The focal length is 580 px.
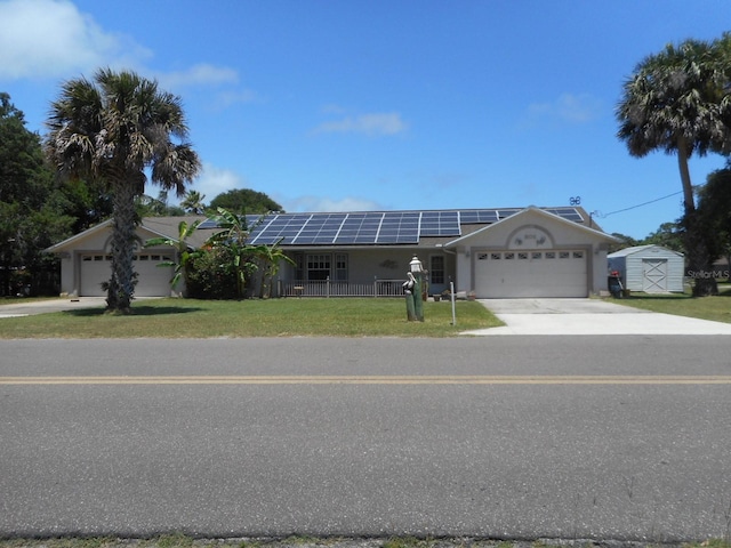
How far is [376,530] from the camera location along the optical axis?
11.9 ft

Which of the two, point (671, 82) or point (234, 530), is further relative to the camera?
point (671, 82)

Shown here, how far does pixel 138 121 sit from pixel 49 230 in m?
15.7

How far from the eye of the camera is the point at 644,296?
27.6 meters

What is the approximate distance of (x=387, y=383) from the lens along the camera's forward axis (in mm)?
7523

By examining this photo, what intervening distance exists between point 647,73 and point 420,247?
12.4m

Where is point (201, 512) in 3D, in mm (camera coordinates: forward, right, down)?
(3869, -1094, 1589)

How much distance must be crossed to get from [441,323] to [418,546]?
1183 centimetres

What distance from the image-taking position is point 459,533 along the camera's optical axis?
360cm

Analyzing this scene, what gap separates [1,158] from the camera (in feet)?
109

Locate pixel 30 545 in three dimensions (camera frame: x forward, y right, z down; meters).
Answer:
(3.54, -2.05, 1.66)

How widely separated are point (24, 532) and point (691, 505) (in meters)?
4.34

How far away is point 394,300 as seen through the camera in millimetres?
25047

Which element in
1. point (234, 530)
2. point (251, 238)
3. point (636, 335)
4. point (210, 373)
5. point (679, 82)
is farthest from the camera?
point (251, 238)

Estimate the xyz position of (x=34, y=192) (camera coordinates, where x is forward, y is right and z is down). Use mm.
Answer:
(34750, -19821, -4895)

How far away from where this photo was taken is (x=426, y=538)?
3.55 m

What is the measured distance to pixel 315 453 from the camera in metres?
4.89

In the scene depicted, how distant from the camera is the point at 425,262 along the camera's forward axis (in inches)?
1121

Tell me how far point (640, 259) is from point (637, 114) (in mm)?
12754

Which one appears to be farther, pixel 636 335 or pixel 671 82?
pixel 671 82

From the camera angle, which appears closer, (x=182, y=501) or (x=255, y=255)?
(x=182, y=501)

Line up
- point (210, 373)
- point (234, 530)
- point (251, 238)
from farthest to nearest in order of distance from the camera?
point (251, 238) → point (210, 373) → point (234, 530)

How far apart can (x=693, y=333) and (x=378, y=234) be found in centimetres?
1790
